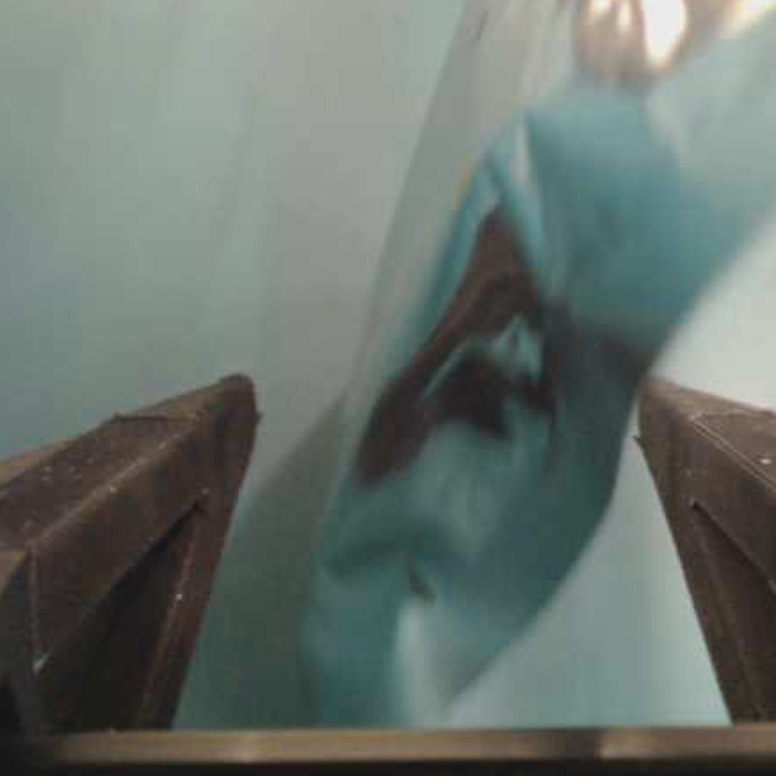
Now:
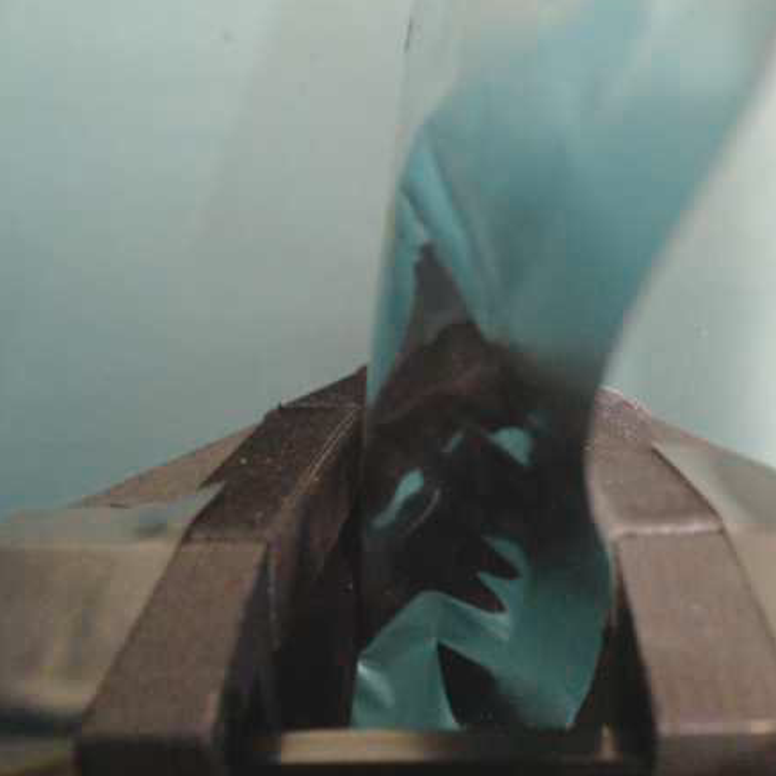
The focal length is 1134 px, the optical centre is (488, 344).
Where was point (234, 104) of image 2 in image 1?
[216, 165]
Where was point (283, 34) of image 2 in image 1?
[263, 105]
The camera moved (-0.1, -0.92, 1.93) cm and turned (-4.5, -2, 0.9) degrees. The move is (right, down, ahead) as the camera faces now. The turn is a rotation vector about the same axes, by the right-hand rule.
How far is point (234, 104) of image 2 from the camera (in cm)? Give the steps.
Match in image 1: (216, 165)
Lens distortion: small
Without the rotation = (216, 165) rotated by (4.5, 2, -0.9) degrees = (250, 78)
Shift in y = 78 - 104 = -26 px
Pixels from centre = 78 - 344 = -266 px
Depth = (focal length · move down - pixels from centre · move ahead) / shift = (1134 · (-0.92) - (-266) · 1.93) / (-26) = (-1043.28 - (-513.38)) / (-26) = -529.9 / (-26) = 20.4 cm
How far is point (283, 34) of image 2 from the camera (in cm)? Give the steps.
Match in image 1: (263, 105)
Lens distortion: small
Without the rotation = (263, 105) rotated by (4.5, 2, -0.9) degrees = (295, 15)
Shift in y = 15 - 34 = -19 px
Pixels from centre = 15 - 344 = -329 px
Depth = (focal length · move down - pixels from centre · move ahead) / shift = (1134 · (-0.92) - (-329) · 1.93) / (-19) = (-1043.28 - (-634.97)) / (-19) = -408.31 / (-19) = 21.5 cm
